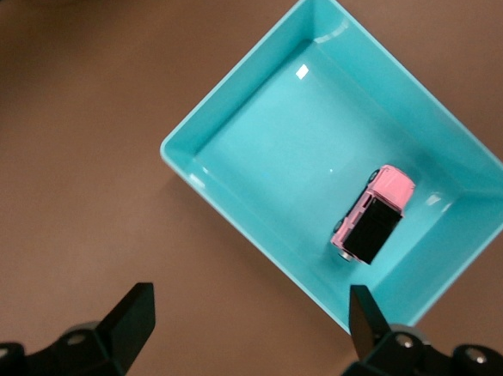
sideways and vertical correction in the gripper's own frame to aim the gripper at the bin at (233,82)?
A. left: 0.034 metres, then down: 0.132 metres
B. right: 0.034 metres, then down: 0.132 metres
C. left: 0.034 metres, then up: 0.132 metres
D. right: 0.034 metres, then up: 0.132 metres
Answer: C
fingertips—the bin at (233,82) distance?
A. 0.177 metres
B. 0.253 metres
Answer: B
